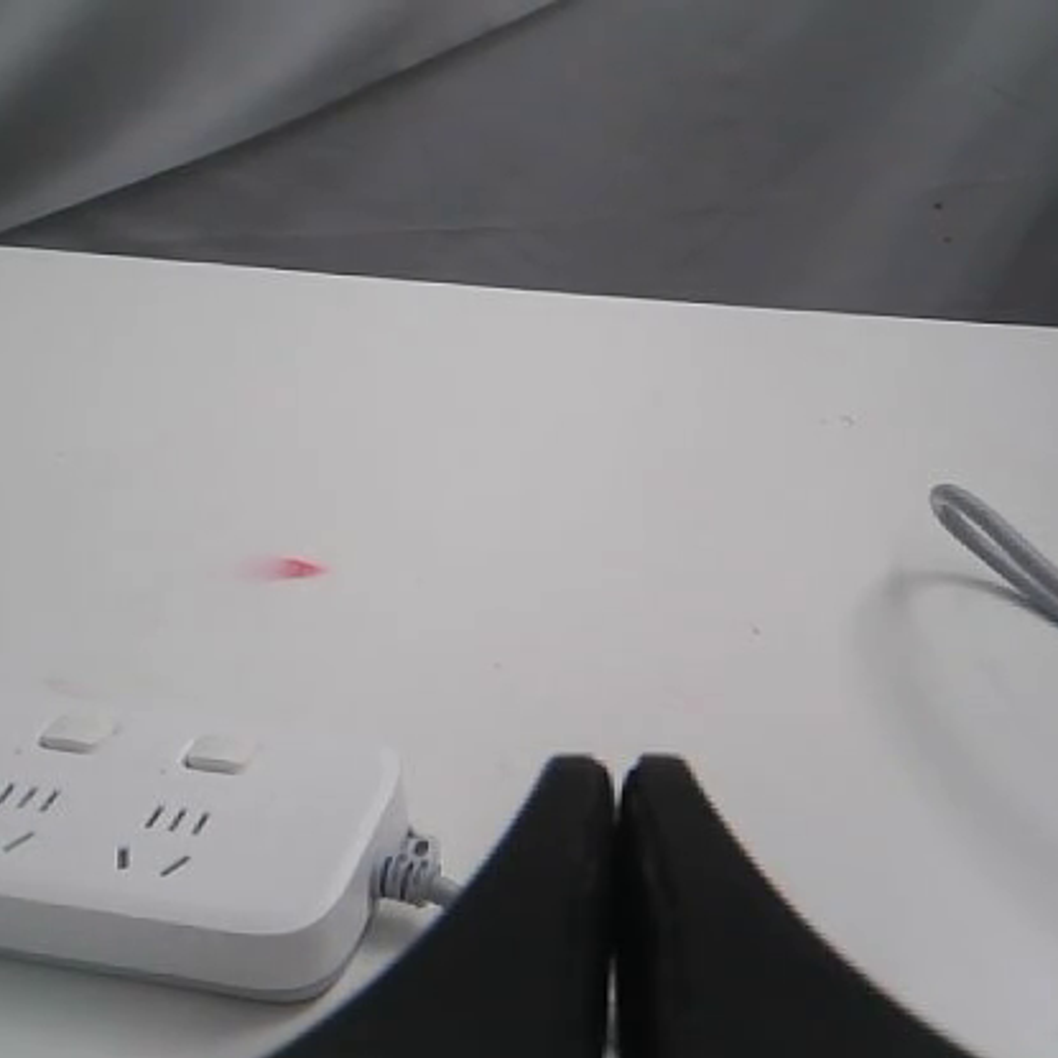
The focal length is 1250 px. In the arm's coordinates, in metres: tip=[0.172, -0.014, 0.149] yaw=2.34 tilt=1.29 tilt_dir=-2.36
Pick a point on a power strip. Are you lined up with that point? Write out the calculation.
Power strip: pixel (169, 847)
Where the gripper would land, going straight down: below the picture
Offset right in the picture ~ -0.109 m
Offset up in the picture ~ 0.133 m
Picture right, in the arm's axes = (cos(yaw), sin(yaw)) = (cos(2.34), sin(2.34)) = (-0.696, 0.718)
Picture up, in the arm's axes = (-sin(yaw), cos(yaw)) = (-0.718, -0.696)
Move = offset right * picture right + offset up * picture up = -0.109 * (-0.696, 0.718) + 0.133 * (-0.718, -0.696) = (-0.020, -0.171) m
Goal = tip + move = (0.172, -0.014) + (-0.020, -0.171) = (0.152, -0.185) m
Length of the move = sqrt((-0.020)**2 + (-0.171)**2) = 0.172 m
Lined up (within 0.02 m)? 0.172 >= 0.02, so no
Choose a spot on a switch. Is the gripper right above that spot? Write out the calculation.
Switch: pixel (77, 732)
Where the gripper would land, going straight down: below the picture
Offset right in the picture ~ -0.146 m
Offset up in the picture ~ 0.177 m
Picture right, in the arm's axes = (cos(yaw), sin(yaw)) = (cos(2.34), sin(2.34)) = (-0.696, 0.718)
Picture up, in the arm's axes = (-sin(yaw), cos(yaw)) = (-0.718, -0.696)
Move = offset right * picture right + offset up * picture up = -0.146 * (-0.696, 0.718) + 0.177 * (-0.718, -0.696) = (-0.025, -0.228) m
Goal = tip + move = (0.172, -0.014) + (-0.025, -0.228) = (0.147, -0.242) m
Length of the move = sqrt((-0.025)**2 + (-0.228)**2) = 0.229 m
Lined up (within 0.02 m)? 0.229 >= 0.02, so no
